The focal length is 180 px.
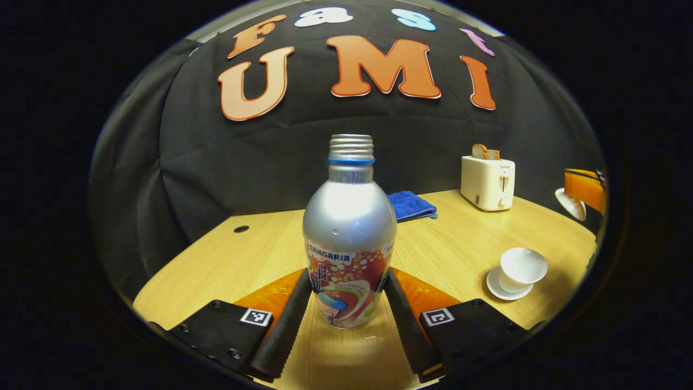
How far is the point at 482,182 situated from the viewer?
36.5cm

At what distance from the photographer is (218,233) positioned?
433 millimetres

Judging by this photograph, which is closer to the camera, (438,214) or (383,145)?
(438,214)

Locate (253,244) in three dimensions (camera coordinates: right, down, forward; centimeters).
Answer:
(-22.3, 12.9, 36.1)

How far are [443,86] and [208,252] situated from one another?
35.97 inches

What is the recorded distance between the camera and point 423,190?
1.829 feet

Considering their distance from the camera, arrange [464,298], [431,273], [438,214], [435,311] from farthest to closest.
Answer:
[438,214], [431,273], [464,298], [435,311]

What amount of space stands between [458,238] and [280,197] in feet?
1.691

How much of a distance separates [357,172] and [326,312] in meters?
0.130

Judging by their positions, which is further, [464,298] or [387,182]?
[387,182]

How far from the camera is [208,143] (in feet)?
1.469

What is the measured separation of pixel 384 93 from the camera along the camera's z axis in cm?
41.5

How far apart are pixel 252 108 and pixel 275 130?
12.9 cm

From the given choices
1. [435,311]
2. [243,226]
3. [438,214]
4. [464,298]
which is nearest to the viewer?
[435,311]

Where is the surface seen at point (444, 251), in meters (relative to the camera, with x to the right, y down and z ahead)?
(0.171, 0.106, 0.251)

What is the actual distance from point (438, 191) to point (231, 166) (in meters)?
0.729

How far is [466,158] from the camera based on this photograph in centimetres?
45.1

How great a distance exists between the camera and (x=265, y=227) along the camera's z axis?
1.484 feet

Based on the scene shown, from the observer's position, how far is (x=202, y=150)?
0.452 meters

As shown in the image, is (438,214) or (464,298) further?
(438,214)

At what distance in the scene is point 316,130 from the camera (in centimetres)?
45.9

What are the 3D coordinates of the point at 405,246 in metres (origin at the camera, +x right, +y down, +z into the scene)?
(0.110, 0.102, 0.291)

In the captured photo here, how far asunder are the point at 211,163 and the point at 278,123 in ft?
0.999
